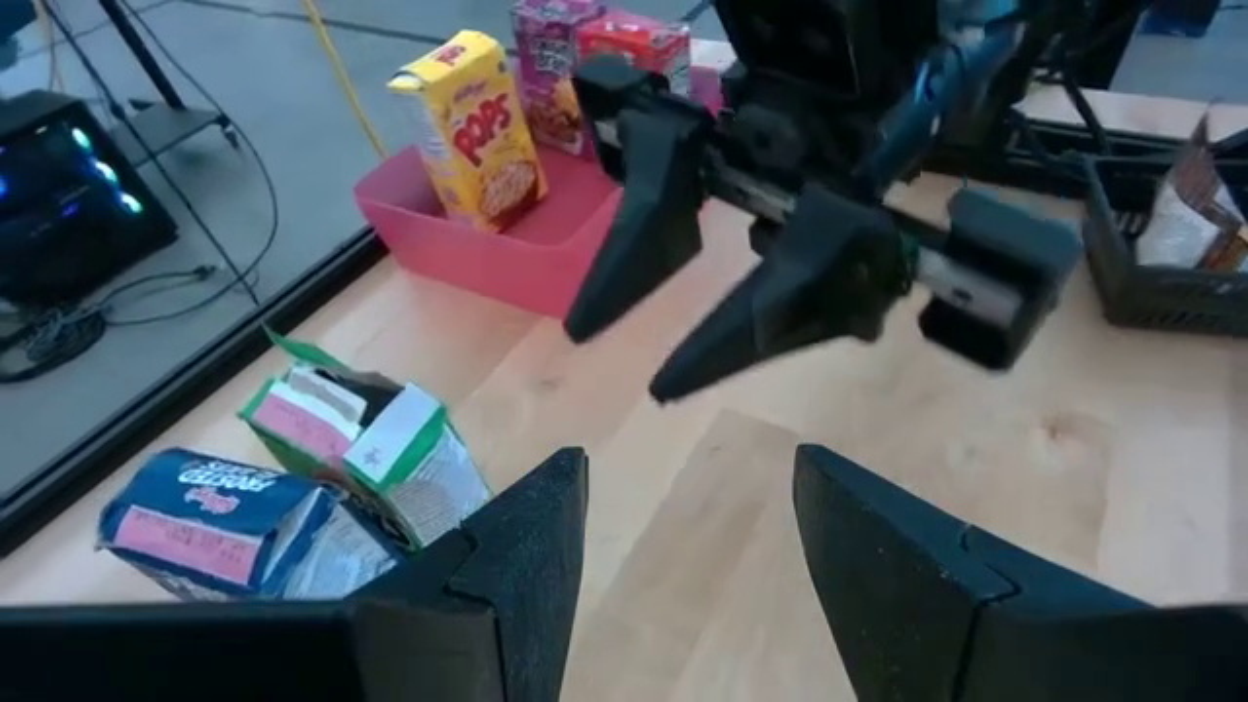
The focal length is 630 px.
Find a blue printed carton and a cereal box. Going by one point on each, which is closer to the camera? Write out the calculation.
Blue printed carton: pixel (231, 529), depth ≈ 19.5 cm
Cereal box: pixel (457, 86), depth ≈ 41.0 cm
Depths: 19.5 < 41.0
Closer: blue printed carton
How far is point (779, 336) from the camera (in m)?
0.195
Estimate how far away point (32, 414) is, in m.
1.640
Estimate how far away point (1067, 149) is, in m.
0.469
